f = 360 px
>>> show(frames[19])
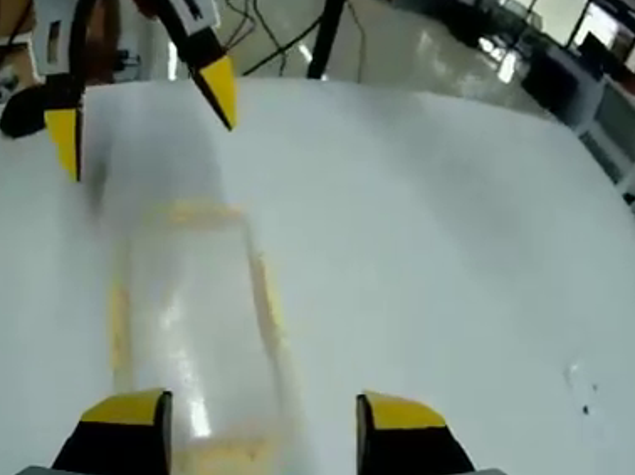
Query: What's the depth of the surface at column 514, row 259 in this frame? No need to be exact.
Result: Somewhere near 349 mm.
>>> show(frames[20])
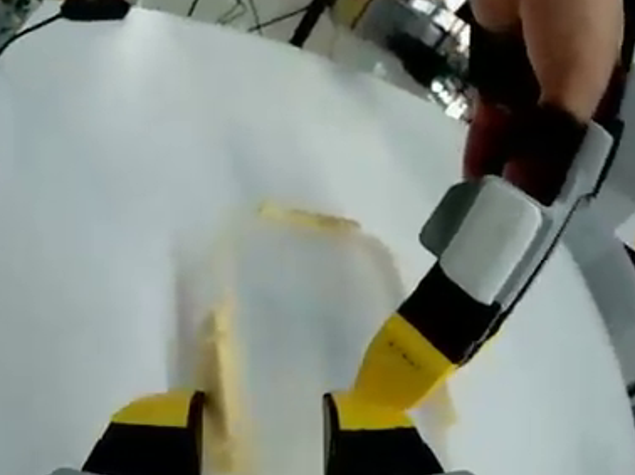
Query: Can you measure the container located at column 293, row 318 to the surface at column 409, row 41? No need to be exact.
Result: Estimated: 5046 mm.
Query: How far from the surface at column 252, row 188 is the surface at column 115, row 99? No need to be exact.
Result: Around 153 mm.
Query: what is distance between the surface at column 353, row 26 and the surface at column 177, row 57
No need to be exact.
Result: Straight line: 4616 mm.
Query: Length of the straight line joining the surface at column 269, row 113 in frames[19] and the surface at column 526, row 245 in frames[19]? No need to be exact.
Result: Straight line: 335 mm.
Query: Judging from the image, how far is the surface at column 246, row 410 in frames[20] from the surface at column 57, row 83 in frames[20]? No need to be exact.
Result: That's roughly 317 mm.
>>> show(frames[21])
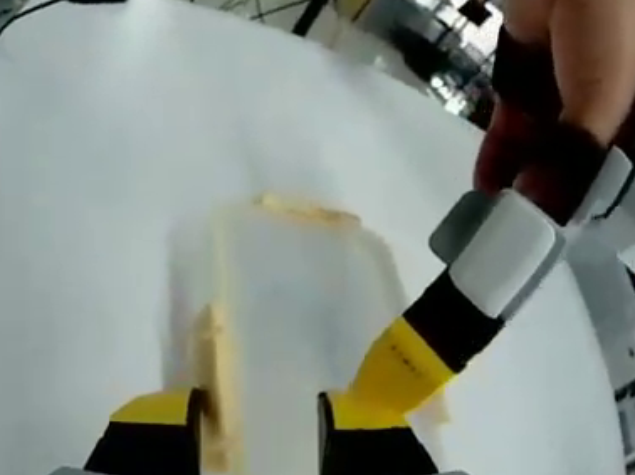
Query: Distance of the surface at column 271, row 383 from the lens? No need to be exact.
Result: I'd estimate 192 mm.
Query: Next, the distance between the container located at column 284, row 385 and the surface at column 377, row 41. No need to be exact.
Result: About 4810 mm apart.
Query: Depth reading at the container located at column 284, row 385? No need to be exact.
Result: I'd estimate 197 mm.
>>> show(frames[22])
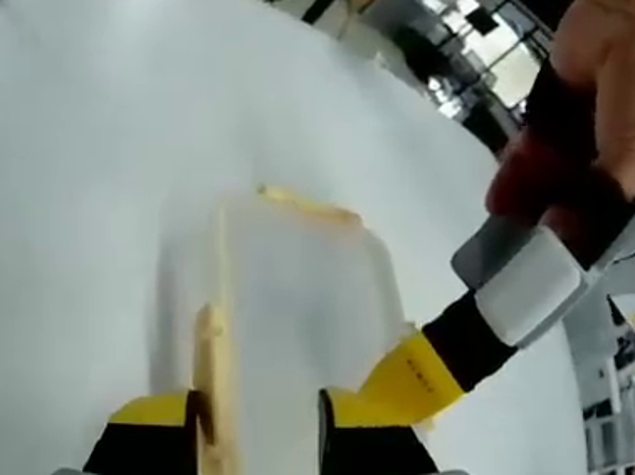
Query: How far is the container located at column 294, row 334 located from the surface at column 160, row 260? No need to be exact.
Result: Close to 95 mm.
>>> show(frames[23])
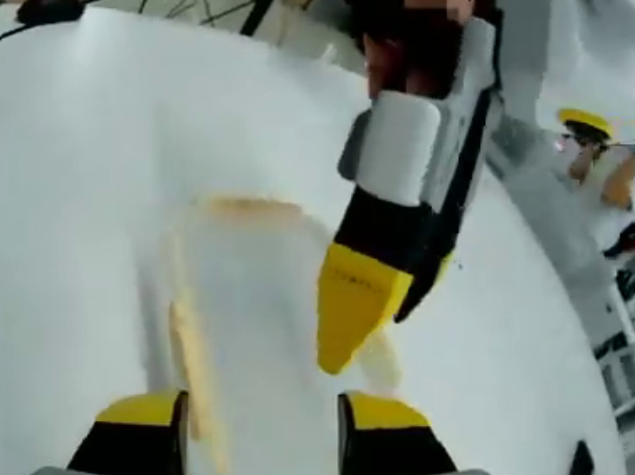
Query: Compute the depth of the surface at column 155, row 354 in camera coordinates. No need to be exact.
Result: It's 185 mm away.
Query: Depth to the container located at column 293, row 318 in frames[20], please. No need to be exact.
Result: 229 mm or so.
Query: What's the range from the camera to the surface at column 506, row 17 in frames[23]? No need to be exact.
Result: About 85 mm from the camera.
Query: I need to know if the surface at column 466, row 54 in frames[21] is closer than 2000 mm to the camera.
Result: nope
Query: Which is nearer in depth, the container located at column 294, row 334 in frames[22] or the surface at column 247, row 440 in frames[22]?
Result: Should be the surface at column 247, row 440 in frames[22].
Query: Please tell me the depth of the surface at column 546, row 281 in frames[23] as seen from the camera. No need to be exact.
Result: The depth is 725 mm.
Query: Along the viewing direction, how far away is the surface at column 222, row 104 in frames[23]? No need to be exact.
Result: It's 377 mm away.
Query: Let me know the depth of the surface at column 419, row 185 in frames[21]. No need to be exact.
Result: Roughly 448 mm from the viewpoint.
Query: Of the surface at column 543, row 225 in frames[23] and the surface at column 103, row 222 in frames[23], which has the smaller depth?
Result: The surface at column 103, row 222 in frames[23] is closer to the camera.
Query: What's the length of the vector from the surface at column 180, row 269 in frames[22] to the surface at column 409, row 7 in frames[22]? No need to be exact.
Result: ~5108 mm
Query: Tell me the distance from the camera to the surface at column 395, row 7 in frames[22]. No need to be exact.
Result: That's 3992 mm.
